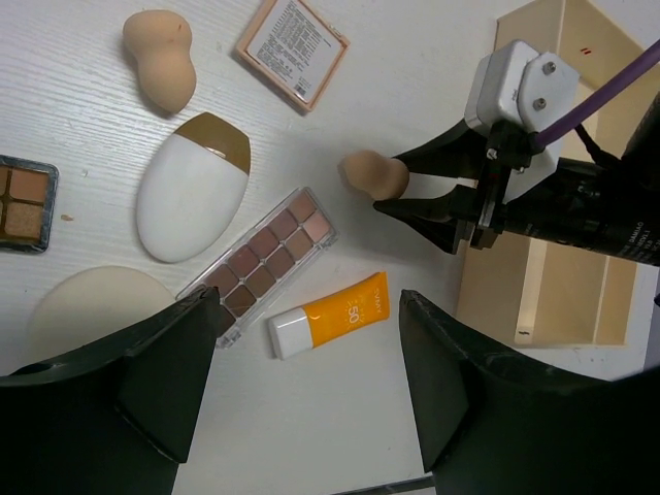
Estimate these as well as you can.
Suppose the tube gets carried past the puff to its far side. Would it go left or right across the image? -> left
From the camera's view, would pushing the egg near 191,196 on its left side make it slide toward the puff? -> no
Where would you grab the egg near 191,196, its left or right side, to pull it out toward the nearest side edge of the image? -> left
